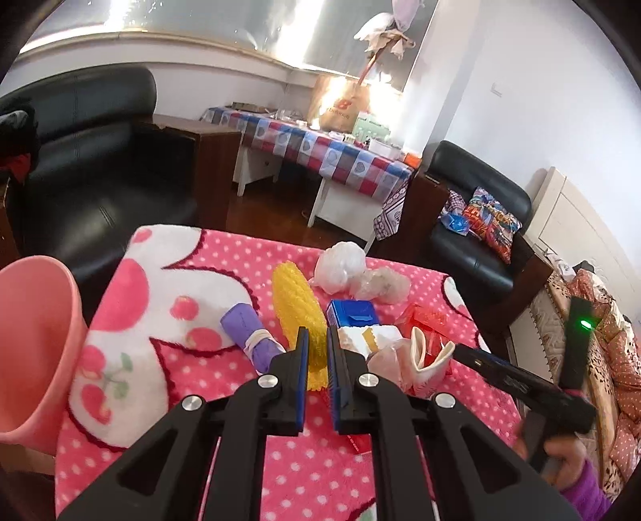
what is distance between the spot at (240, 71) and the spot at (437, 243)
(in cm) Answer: 163.9 cm.
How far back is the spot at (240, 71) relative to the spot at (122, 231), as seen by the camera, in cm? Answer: 72.1 cm.
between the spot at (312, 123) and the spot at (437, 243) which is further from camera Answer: The spot at (312, 123).
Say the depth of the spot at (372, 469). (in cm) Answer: 15.9 cm.
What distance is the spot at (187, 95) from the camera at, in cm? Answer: 101.8 cm.
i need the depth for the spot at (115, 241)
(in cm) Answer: 45.3 cm.
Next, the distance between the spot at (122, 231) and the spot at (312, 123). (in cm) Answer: 133.5 cm.
